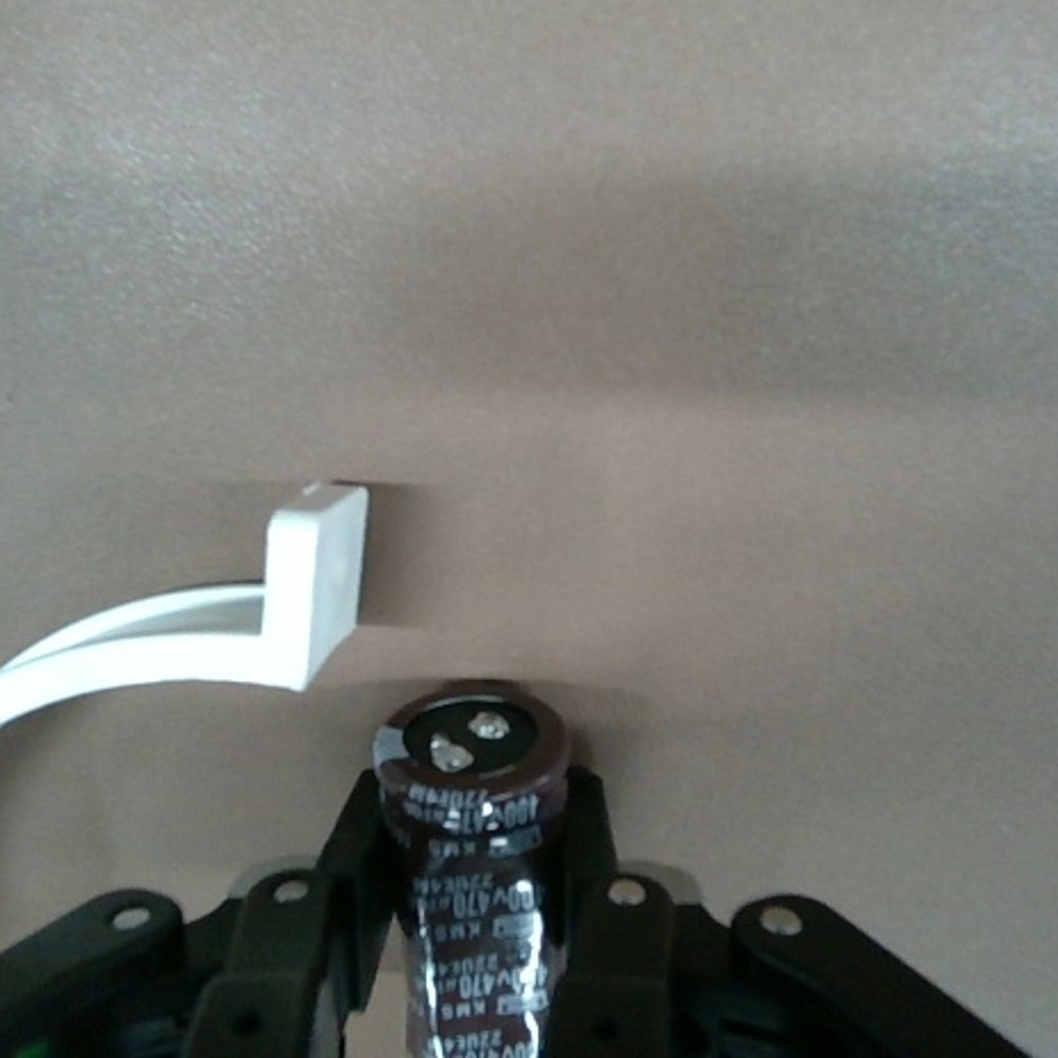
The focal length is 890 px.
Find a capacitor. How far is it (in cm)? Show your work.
Pixel: (473, 755)
Opposite edges: (402, 868), (555, 868)
Size in the image = 555 - 402 = 153 px
Actual size: about 2.3 cm
Depth = focal length * actual size / size in the image = 890 * 2.3 / 153 = 13.4 cm
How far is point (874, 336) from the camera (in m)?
0.13
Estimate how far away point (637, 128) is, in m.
0.13
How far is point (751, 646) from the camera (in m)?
0.15
